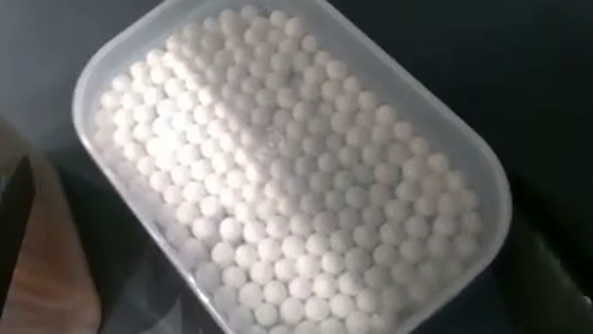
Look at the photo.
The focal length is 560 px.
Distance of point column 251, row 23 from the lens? About 0.134 metres.
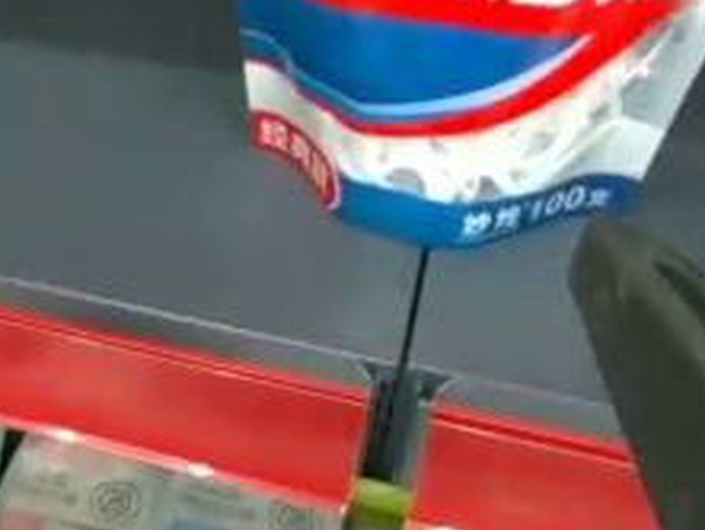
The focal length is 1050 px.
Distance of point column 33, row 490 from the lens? About 0.703 metres.
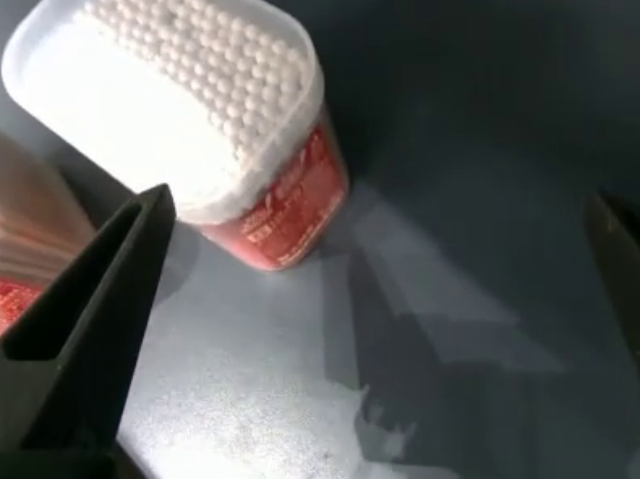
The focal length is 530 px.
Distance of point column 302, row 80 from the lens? About 0.137 metres.
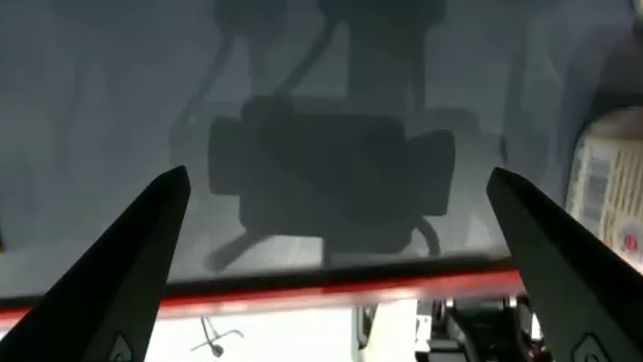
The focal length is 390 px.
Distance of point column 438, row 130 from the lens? About 0.158 metres.
